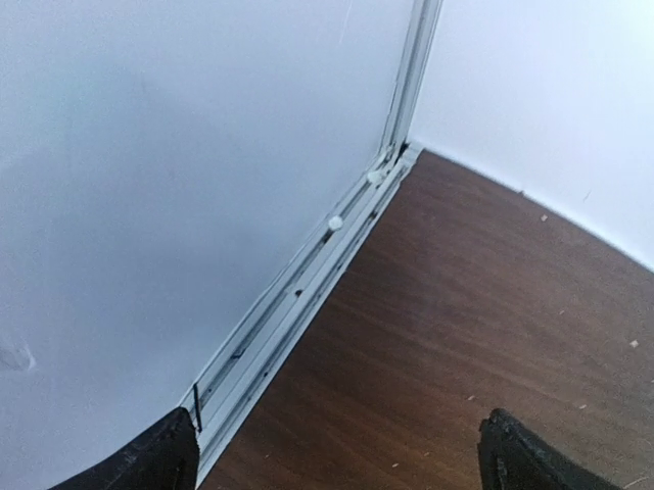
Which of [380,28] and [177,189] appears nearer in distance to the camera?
[177,189]

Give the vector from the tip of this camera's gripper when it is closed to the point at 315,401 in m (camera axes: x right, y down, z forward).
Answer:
(-0.017, 0.057, 0.150)

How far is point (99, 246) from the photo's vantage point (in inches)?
4.97

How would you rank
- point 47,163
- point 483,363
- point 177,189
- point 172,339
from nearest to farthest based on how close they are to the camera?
point 47,163, point 177,189, point 172,339, point 483,363

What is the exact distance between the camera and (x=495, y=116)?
1.393ft

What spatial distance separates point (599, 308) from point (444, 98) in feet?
1.164

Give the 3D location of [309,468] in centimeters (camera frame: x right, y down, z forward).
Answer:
(-1.9, 15.0, 21.1)

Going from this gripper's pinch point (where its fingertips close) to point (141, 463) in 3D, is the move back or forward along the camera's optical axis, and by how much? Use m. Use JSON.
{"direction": "back", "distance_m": 0.030}

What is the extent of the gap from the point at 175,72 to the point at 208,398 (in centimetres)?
22.0

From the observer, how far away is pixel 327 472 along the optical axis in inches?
8.27

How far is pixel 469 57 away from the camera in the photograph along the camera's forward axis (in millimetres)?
387

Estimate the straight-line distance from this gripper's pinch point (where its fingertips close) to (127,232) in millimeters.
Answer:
125

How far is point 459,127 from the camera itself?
0.464 m

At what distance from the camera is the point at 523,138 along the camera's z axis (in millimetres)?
420

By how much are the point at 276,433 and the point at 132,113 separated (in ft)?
0.719

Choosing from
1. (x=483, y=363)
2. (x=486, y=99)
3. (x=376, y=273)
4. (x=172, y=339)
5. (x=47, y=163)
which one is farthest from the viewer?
(x=486, y=99)

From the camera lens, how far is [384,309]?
30.4 cm

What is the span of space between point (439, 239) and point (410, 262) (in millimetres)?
55

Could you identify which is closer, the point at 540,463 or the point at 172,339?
the point at 540,463

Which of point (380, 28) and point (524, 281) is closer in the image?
point (380, 28)

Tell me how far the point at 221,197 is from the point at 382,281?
18.1cm

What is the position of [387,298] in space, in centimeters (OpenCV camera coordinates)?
(4.8, 4.0, 31.3)

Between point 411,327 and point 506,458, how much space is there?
0.220 meters

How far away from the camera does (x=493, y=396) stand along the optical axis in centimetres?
25.8

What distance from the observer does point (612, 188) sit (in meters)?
0.384

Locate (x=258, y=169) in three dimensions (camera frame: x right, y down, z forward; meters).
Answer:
(-0.051, -0.057, 0.219)

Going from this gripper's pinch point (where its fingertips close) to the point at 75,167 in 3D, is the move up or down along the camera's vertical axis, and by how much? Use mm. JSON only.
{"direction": "up", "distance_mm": 85}
